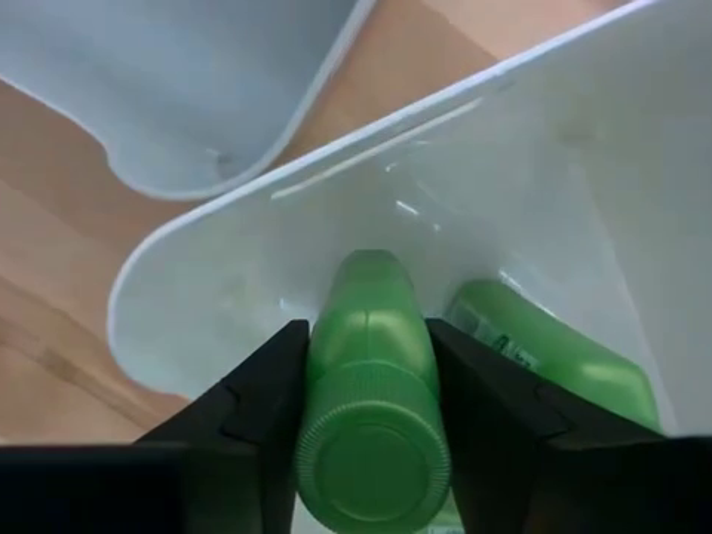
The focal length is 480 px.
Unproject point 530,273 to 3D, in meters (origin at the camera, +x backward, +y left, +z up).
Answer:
(-0.173, -0.061, -0.002)

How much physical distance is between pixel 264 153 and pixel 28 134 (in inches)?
3.32

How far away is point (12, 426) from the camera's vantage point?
17.9 centimetres

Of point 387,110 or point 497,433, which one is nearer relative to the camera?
point 497,433

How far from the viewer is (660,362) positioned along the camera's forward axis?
0.589ft

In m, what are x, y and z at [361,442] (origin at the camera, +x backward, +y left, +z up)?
(-0.069, -0.001, -0.025)

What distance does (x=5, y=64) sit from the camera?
0.16 m

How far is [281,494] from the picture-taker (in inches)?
2.89

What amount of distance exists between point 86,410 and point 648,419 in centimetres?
18.2

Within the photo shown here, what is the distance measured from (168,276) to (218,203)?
2.4cm

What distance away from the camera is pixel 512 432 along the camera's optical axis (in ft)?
0.22

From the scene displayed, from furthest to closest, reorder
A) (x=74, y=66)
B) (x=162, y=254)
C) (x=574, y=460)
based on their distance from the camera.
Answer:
(x=74, y=66)
(x=162, y=254)
(x=574, y=460)

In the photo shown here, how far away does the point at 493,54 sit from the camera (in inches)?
6.38

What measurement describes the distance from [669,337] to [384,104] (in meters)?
0.13

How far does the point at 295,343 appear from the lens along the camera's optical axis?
9.2 cm

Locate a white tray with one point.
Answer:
[687, 177]

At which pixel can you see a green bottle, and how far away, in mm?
(373, 401), 69 mm

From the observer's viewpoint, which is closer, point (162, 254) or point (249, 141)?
point (162, 254)

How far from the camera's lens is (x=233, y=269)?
0.540 ft
